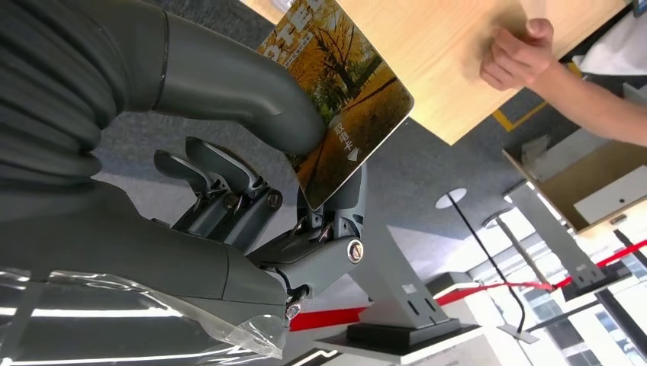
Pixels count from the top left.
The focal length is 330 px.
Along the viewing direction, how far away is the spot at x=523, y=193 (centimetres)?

299.3 centimetres

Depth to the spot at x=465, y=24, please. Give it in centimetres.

41.4 centimetres

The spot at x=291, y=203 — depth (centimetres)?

206.7 centimetres

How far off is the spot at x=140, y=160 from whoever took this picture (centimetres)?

140.5 centimetres

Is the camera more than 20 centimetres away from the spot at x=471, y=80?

yes

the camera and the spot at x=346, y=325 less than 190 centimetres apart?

yes

